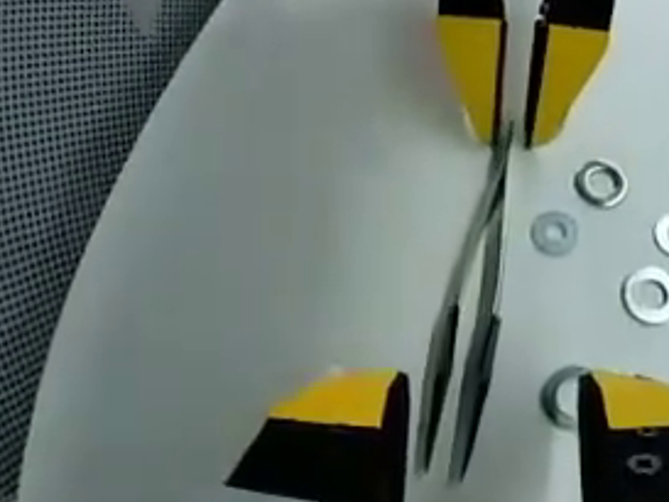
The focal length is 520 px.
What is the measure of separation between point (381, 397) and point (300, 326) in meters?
0.062

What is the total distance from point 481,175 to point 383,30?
86 mm

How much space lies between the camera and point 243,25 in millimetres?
228

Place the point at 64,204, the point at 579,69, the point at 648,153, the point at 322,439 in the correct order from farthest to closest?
the point at 64,204 → the point at 648,153 → the point at 579,69 → the point at 322,439

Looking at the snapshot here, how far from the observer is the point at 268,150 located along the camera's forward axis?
192 millimetres

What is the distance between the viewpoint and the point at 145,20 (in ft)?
0.752

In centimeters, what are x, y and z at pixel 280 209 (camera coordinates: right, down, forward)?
(-1.9, -1.4, 18.0)

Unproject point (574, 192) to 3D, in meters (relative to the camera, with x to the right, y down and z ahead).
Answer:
(0.082, -0.019, 0.164)

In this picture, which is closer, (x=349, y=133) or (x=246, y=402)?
(x=246, y=402)

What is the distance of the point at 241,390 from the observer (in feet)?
0.509

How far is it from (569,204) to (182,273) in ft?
0.442

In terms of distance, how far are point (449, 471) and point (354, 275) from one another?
0.067m

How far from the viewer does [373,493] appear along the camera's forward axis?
0.075m

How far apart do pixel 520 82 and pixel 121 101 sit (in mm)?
187

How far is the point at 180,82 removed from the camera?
217 mm

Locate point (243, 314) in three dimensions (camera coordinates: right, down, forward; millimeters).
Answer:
(-30, 21, 166)

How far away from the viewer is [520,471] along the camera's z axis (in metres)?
0.130

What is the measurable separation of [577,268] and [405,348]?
0.197 ft

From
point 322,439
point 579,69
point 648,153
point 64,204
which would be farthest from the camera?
point 64,204

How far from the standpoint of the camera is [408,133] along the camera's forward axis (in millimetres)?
186

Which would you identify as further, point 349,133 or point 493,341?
point 349,133

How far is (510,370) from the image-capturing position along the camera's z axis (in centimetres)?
14.3
